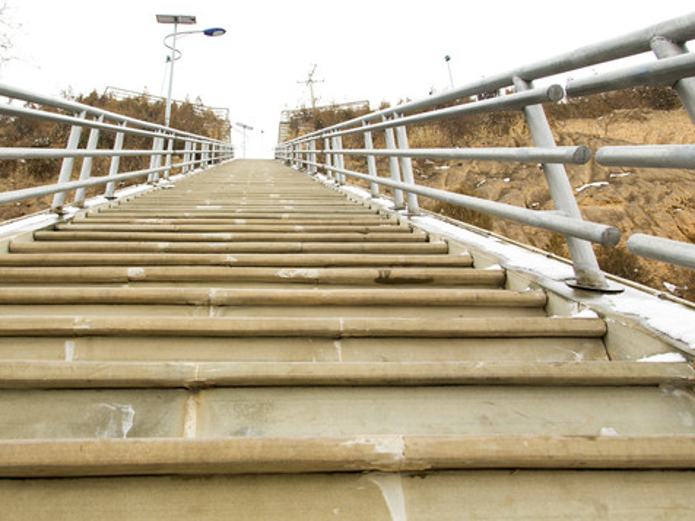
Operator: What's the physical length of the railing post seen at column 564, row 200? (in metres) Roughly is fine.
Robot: about 1.1 m
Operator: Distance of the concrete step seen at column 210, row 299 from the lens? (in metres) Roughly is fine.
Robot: about 2.5 m
